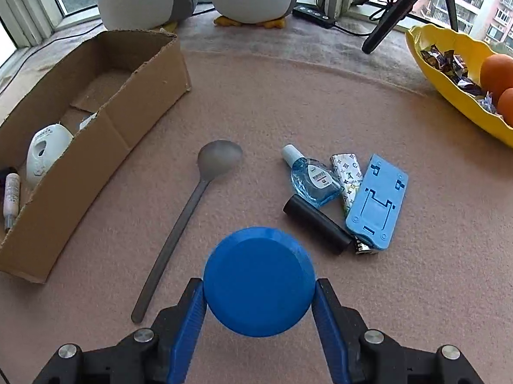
Would you mind estimating how wide the round blue lid at (257, 275) is?

Around 48 millimeters.

Let me know whether the small blue bottle at (313, 182) exceeds 70 millimeters in width. Yes or no?

No.

What's nearer the camera in this picture, the round blue lid at (257, 275) or the metal spoon at (219, 156)?

The round blue lid.

Measure how far the round blue lid at (257, 275) and the box at (125, 64) are from each other.

Around 324 millimeters.

